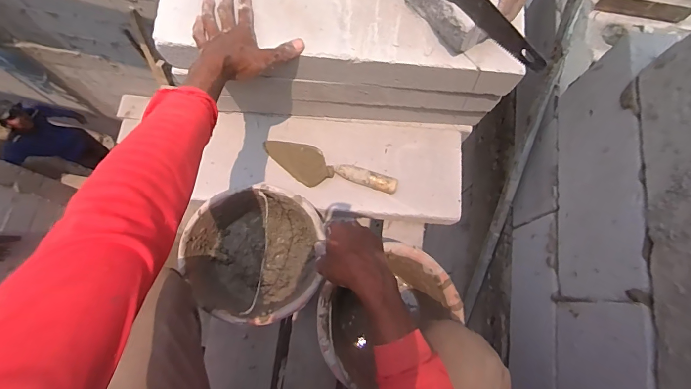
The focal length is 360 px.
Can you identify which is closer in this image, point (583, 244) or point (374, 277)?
point (374, 277)

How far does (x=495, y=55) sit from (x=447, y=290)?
0.408m

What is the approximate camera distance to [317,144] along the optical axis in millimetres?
782

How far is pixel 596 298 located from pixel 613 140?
0.786 ft

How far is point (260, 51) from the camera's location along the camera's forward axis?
52.1cm

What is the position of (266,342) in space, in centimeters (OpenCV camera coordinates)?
(-16.8, 31.5, 76.2)

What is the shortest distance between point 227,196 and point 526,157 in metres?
0.636

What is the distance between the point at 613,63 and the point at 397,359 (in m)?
0.561

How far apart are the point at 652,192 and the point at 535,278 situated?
322mm

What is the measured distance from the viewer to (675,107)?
44.1 centimetres

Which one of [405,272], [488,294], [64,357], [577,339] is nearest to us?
[64,357]

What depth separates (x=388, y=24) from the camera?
1.905 feet

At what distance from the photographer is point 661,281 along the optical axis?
16.86 inches

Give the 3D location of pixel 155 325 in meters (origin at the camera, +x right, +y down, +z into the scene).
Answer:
(-0.250, 0.172, 0.471)

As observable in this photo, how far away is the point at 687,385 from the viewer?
37.7 cm

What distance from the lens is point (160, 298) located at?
0.488 metres

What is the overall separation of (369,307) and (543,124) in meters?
0.588

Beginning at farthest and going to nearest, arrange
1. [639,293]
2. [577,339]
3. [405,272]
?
[405,272] > [577,339] > [639,293]

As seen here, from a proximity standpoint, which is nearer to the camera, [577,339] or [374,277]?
[374,277]

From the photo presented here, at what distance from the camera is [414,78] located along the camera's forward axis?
604mm

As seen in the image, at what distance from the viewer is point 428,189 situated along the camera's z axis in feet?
2.483

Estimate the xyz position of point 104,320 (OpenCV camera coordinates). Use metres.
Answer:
(-0.162, 0.085, 0.241)

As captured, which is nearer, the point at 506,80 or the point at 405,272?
the point at 506,80
